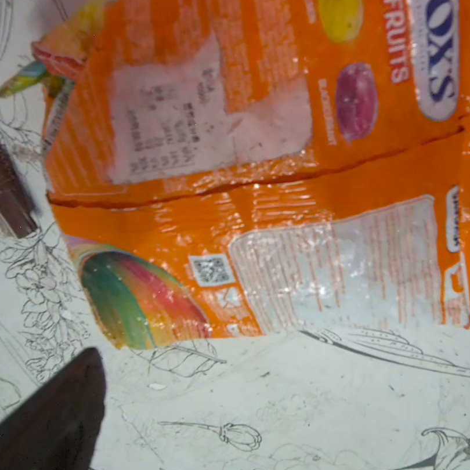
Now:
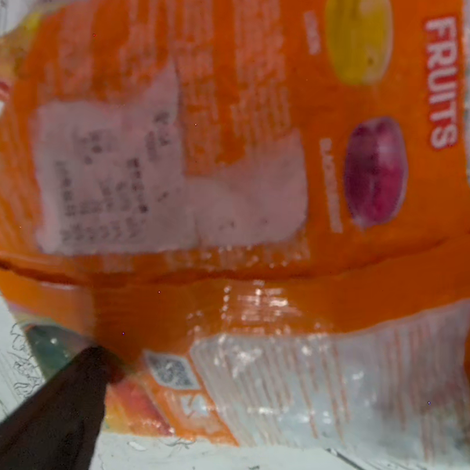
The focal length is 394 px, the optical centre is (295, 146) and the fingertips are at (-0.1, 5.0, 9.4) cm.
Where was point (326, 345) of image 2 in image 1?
[327, 229]
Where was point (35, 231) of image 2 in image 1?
[107, 168]
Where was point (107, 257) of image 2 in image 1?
[167, 180]
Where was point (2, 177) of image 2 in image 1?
[81, 127]
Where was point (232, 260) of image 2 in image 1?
[260, 171]
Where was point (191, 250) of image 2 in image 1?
[231, 166]
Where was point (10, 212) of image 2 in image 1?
[86, 155]
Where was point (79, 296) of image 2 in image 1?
[142, 214]
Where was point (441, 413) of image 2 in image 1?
[413, 289]
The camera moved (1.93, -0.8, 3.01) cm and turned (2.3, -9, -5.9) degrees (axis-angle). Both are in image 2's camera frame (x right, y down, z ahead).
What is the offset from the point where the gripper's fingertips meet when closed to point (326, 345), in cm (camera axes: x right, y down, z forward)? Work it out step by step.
Match in image 1: (327, 229)
Lens distortion: small
Corrected for the turn = (327, 229) rotated by (-2.3, 9, 5.9) degrees = (381, 254)
Shift in y = 254 - 345 = -91 px
Pixels from centre = 254 - 146 = 108 px
Depth = (focal length * move down - pixels from centre * move ahead) / shift = (394 * (-0.8) - 108 * 3.01) / (-91) = (-315.2 - 325.08) / (-91) = -640.28 / (-91) = 7.0 cm
Right of the camera: about 0.6 cm
Down from the camera: about 3.3 cm
From the fingertips = (right, down, depth) - fingertips = (0.6, 3.3, 7.0) - (-0.1, 5.0, 9.4) = (0.7, -1.7, -2.4) cm
Between the fingers? no
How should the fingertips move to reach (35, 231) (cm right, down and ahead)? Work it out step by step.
Match in image 1: (107, 168)
Lens distortion: small
Corrected for the turn = (107, 168) rotated by (-2.3, 9, 5.9) degrees = (176, 167)
Shift in x = 176 - 35 = 141 px
Pixels from centre = 176 - 295 = -119 px
Depth = (focal length * move right - pixels from centre * move ahead) / shift = (394 * 1.93 - (-119) * 3.01) / 141 = (760.42 - (-358.19)) / 141 = 1118.61 / 141 = 7.9 cm
Right of the camera = (x - centre x) * depth / focal length = (35 - 295) * 7.9 / 394 = -5.2 cm
Down from the camera = (y - centre y) * depth / focal length = (231 - 146) * 7.9 / 394 = 1.7 cm
From the fingertips = (right, down, depth) - fingertips = (-5.2, 1.7, 7.9) - (-0.1, 5.0, 9.4) = (-5.1, -3.3, -1.5) cm
Between the fingers? no
